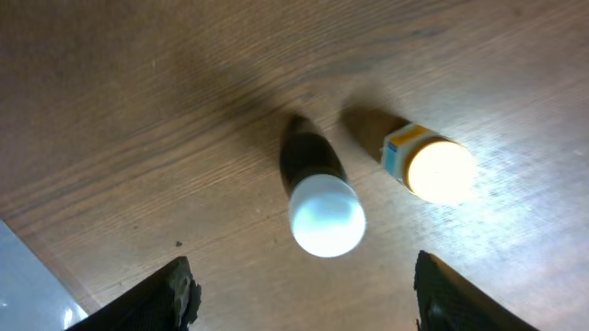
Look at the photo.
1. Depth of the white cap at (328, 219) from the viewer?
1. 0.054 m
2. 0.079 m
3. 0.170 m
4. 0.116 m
4
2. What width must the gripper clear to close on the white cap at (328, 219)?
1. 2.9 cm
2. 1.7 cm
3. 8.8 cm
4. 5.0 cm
1
